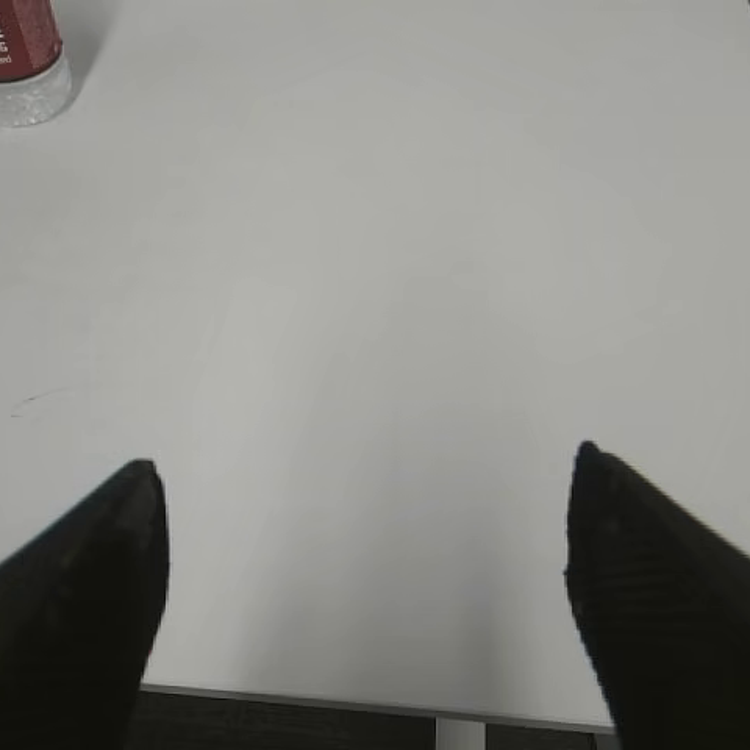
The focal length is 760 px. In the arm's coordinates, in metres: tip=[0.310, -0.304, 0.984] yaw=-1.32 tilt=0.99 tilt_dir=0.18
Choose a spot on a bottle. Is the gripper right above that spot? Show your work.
Bottle: at (7, 53)
Going straight down, the gripper lands at: (299, 700)
Gap right in the image ≈ -0.177 m
Gap up in the image ≈ 0.328 m
Image right, in the arm's axes = (cos(yaw), sin(yaw)) = (cos(-1.32), sin(-1.32)) = (0.248, -0.969)
Image up, in the arm's axes = (-sin(yaw), cos(yaw)) = (0.969, 0.248)
Move = gap right × image right + gap up × image up = -0.177 × (0.248, -0.969) + 0.328 × (0.969, 0.248) = (0.274, 0.253) m
New position = tip + move = (0.310, -0.304) + (0.274, 0.253) = (0.584, -0.051) m
Length of the move = √(0.274² + 0.253²) = 0.373 m
Lined up (within 0.02 m)? 0.373 ≥ 0.02, so no
